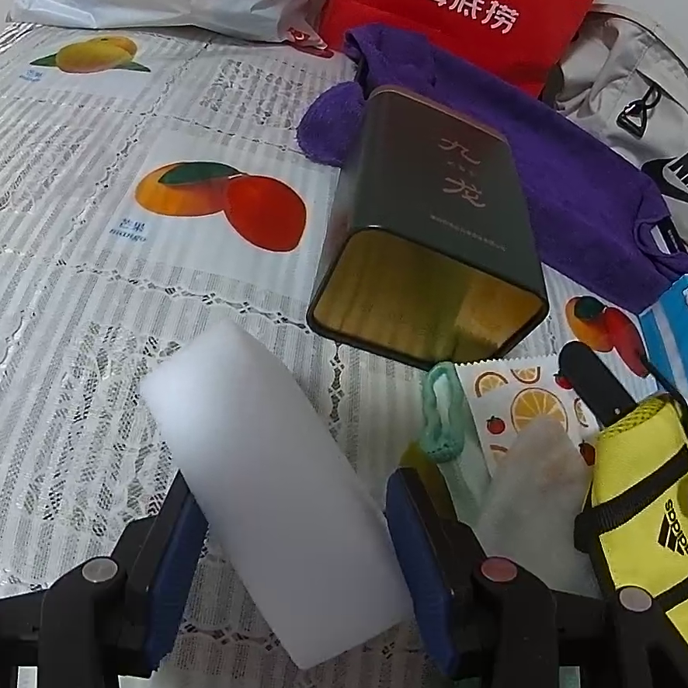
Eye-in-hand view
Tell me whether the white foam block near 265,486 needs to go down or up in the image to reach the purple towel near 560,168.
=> up
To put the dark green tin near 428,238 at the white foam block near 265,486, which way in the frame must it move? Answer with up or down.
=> down
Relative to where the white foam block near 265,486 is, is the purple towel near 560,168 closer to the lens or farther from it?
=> farther
